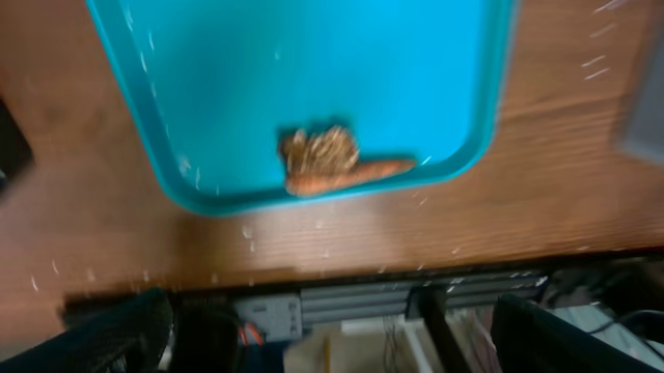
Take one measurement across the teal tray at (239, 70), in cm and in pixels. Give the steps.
True size ≈ 30.8 cm
Edge pixels: (129, 107), (496, 107)
Size in the image = 496 − 129 = 367 px
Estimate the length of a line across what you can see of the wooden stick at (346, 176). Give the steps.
True size ≈ 12.3 cm
Edge pixels: (287, 187), (414, 165)
Size in the image = √((414 − 287)² + (187 − 165)²) = 129 px
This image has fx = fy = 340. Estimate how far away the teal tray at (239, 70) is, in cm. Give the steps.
Depth = focal length × true size / size in the image = 340 × 30.8 / 367 = 28.5 cm
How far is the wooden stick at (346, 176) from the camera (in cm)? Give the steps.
Depth = focal length × true size / size in the image = 340 × 12.3 / 129 = 32.4 cm
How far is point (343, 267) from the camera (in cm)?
38.8
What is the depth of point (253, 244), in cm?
35.5
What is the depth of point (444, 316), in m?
0.393
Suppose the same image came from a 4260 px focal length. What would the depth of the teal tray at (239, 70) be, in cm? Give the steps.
Depth = focal length × true size / size in the image = 4260 × 30.8 / 367 = 357.5 cm
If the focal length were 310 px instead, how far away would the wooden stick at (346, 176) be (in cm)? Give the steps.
Depth = focal length × true size / size in the image = 310 × 12.3 / 129 = 29.6 cm
